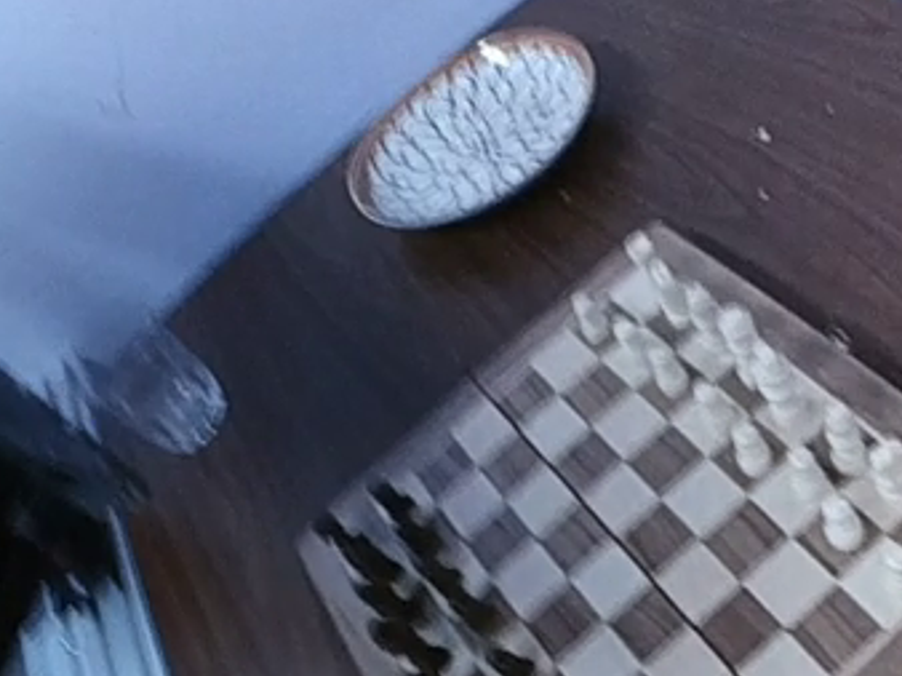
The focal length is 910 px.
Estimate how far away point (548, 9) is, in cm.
75.2
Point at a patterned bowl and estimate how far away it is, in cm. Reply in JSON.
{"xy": [495, 116], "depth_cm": 68.1}
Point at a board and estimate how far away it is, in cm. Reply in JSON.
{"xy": [713, 650], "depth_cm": 37.4}
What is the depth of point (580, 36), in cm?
70.4
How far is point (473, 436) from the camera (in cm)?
50.0
